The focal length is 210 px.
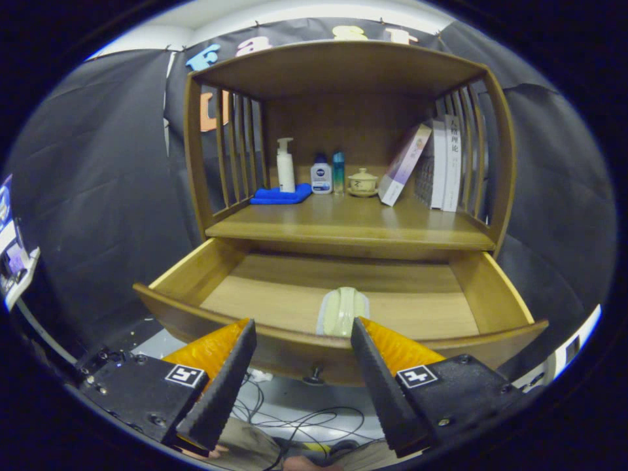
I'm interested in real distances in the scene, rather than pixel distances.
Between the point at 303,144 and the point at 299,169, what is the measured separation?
93mm

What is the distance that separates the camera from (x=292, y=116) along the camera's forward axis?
54.7cm

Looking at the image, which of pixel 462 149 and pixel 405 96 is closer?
pixel 462 149

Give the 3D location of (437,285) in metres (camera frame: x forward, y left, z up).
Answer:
(0.346, -0.241, -0.110)

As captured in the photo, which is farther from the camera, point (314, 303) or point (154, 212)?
point (154, 212)

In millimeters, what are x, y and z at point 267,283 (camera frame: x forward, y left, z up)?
(392, 90, -107)

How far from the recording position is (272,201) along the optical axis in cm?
52.1

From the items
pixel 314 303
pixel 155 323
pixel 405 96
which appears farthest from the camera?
pixel 155 323

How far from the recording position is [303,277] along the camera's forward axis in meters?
0.41

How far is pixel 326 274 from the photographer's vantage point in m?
0.41

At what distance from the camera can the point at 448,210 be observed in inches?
16.85

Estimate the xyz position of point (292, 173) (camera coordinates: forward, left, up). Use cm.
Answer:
(57.2, 6.1, 20.1)

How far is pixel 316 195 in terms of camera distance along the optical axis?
0.60 metres

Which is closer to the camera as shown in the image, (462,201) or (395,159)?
(462,201)

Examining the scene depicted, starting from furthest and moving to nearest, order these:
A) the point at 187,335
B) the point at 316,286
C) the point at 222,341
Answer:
the point at 316,286
the point at 187,335
the point at 222,341

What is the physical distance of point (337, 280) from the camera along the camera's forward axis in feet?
1.30

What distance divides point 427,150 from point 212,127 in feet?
3.28

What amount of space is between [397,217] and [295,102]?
0.50 m

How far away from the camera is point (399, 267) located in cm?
41.7

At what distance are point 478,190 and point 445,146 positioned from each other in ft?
0.47

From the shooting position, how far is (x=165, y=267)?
958mm

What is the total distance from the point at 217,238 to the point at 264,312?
185 millimetres

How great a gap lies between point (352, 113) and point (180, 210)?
1.04m
